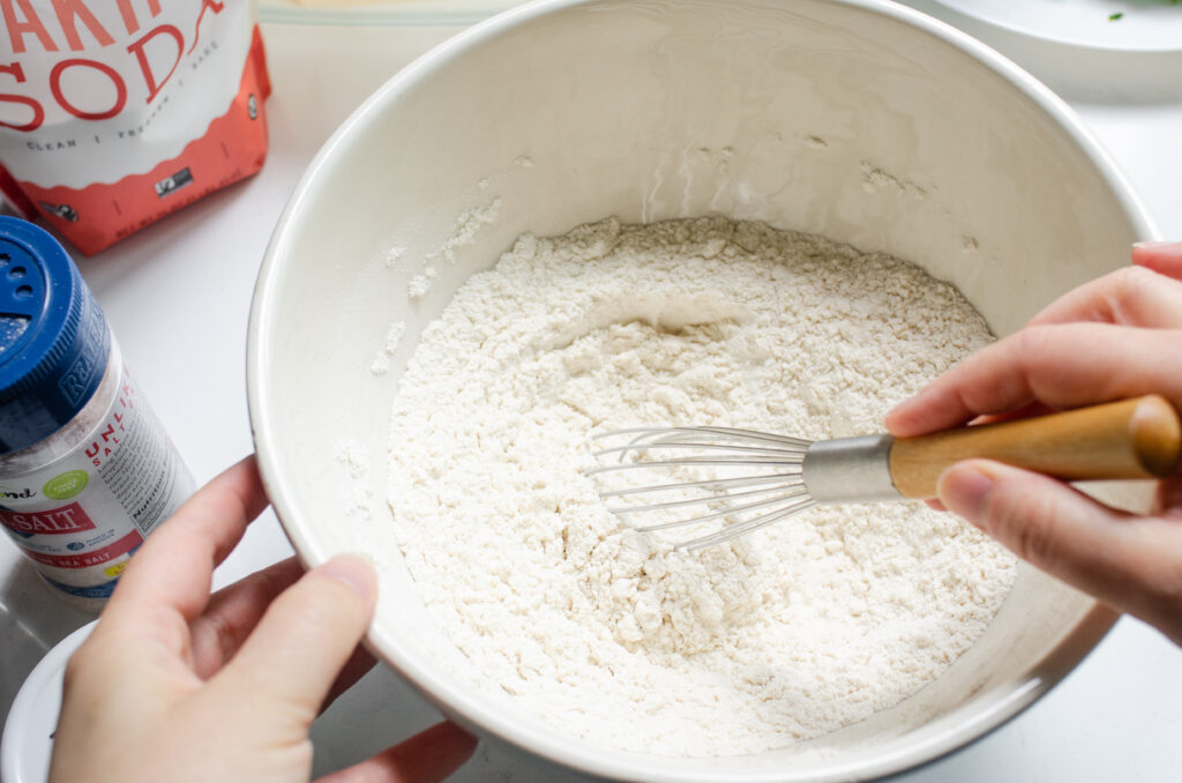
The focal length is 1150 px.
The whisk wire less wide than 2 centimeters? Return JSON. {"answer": false}
